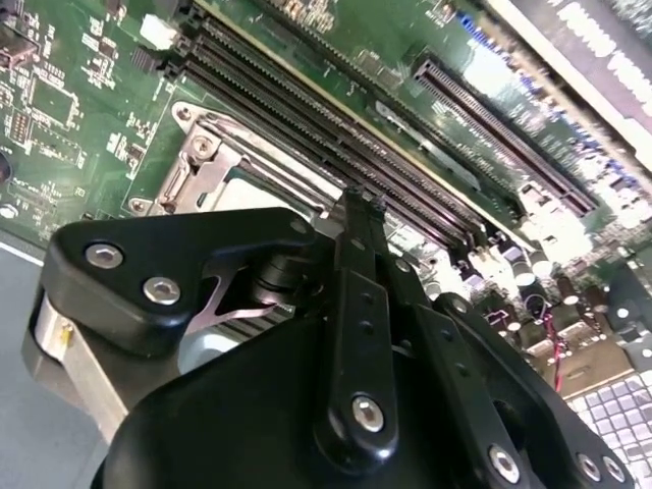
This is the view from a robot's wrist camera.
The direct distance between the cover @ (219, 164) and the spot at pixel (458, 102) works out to 9 cm.
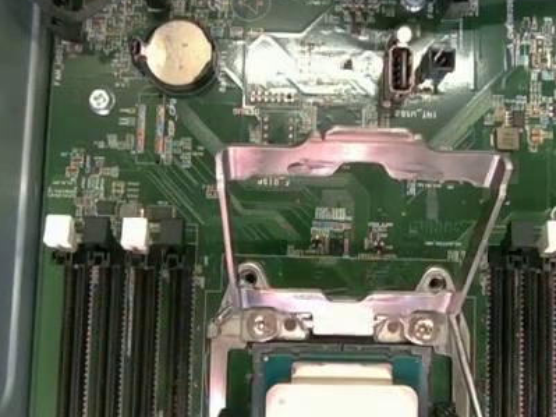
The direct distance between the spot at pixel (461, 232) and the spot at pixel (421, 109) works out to 4 cm.
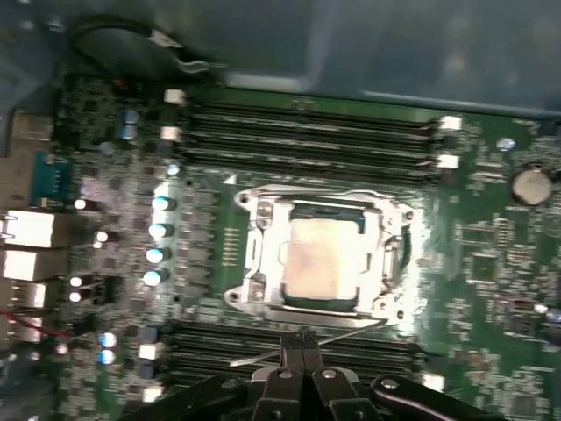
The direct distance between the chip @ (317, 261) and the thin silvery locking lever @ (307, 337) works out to 5 cm.
